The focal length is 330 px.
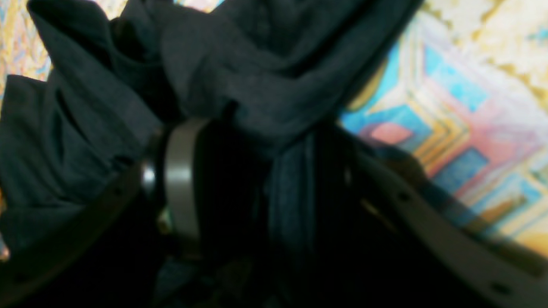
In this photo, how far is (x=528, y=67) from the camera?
0.081 m

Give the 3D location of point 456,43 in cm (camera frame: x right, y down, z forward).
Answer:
(4.9, -3.0, 9.1)

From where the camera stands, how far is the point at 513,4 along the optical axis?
0.274 feet

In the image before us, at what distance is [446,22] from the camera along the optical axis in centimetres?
9.3

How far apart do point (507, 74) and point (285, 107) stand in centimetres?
5.7

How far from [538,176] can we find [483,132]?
0.016m

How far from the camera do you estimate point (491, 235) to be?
0.085 meters

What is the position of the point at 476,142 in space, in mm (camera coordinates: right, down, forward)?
(52, -3, 87)

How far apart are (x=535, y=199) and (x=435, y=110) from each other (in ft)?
0.105

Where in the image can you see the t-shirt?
(114, 85)

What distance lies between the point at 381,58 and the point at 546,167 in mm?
47

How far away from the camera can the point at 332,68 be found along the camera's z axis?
9.6 cm

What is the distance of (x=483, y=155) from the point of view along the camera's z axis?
86mm

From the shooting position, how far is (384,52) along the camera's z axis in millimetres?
93

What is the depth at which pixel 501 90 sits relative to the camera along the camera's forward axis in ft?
0.276
